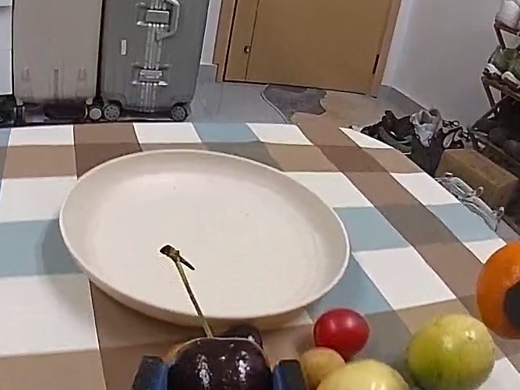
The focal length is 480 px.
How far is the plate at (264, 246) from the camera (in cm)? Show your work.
Real size ≈ 21.7 cm
Edges: (61, 232), (348, 241)
Size in the image = sqrt((348 - 61)^2 + (241 - 232)^2) = 287 px
Depth = focal length * real size / size in the image = 480 * 21.7 / 287 = 36.3 cm
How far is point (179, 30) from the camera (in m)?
1.639
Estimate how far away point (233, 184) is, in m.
0.434
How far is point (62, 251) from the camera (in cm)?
35.5
